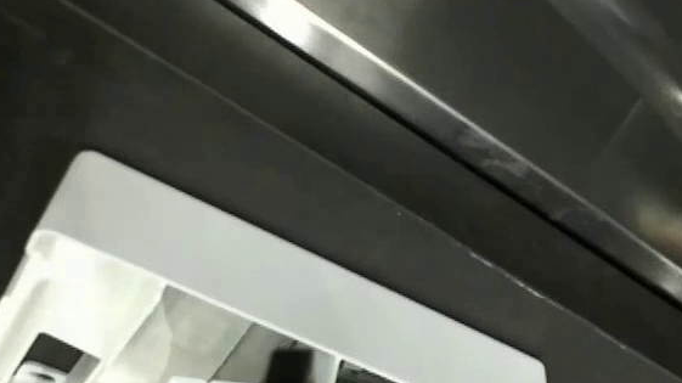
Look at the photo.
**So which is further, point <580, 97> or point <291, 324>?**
point <580, 97>

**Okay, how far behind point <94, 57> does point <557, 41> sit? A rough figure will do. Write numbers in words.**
eight centimetres

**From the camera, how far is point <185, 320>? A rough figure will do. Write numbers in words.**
thirty-three centimetres

